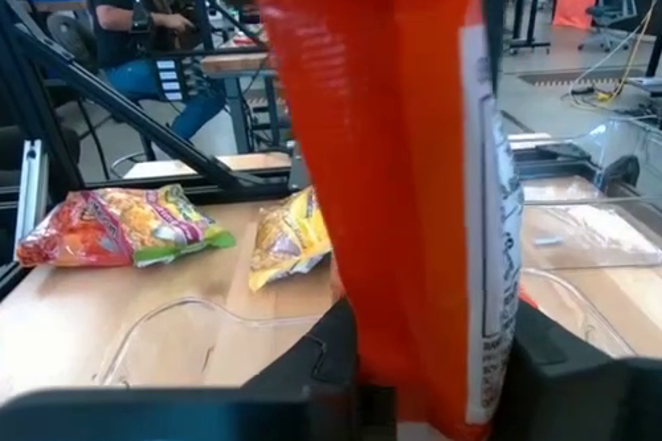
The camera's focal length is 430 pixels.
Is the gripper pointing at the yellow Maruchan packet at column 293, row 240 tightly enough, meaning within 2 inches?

nope

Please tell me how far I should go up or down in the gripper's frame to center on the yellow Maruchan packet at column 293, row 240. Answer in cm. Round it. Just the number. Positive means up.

-10

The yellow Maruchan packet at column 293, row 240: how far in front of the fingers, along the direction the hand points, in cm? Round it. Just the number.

29

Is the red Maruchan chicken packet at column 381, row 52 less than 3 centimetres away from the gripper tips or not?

nope

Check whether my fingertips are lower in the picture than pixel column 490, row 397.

nope

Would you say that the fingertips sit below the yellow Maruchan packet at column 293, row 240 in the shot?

yep

